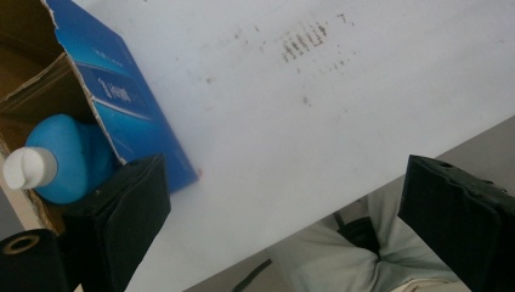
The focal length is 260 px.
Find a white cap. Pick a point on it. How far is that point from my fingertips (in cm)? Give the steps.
Where the fingertips would meet: pixel (280, 163), depth: about 11.4 cm
White cap: pixel (27, 166), depth: about 19.9 cm
Forward = object depth - fingertip depth = 19.9 - 11.4 = 8.5 cm
Right of the fingertips: about -18.5 cm
Down from the fingertips: about 0.8 cm
Straight-line distance = sqrt(forward^2 + right^2 + down^2) = sqrt(8.5^2 + (-18.5)^2 + 0.8^2) = 20.4 cm
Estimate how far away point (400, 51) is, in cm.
37.4
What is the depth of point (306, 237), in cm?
54.5
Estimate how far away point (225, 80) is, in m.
0.388
